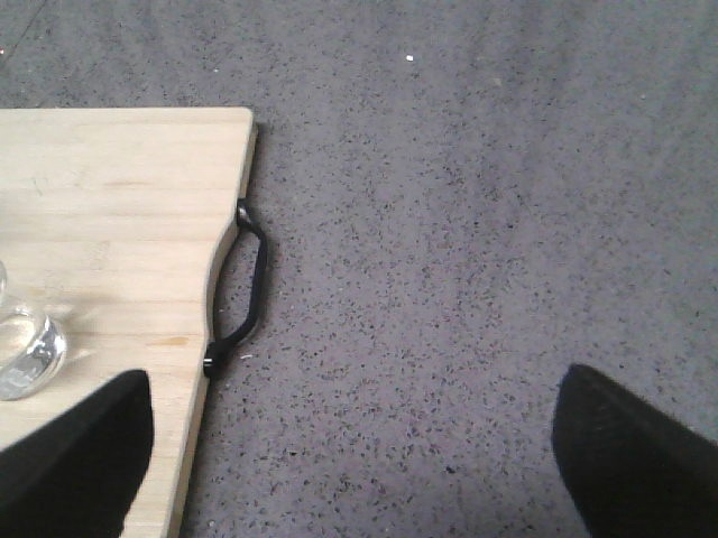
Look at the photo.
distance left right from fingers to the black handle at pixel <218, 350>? Left 0.071 m
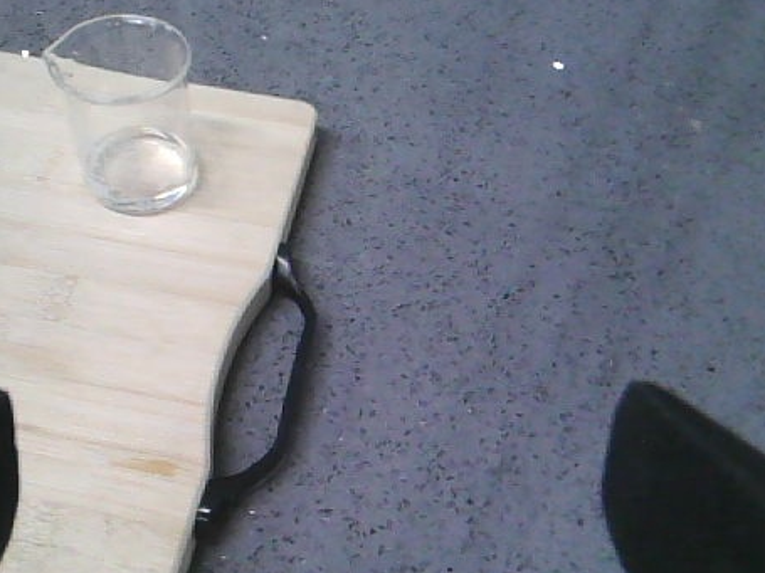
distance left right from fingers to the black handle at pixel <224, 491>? Left 0.030 m
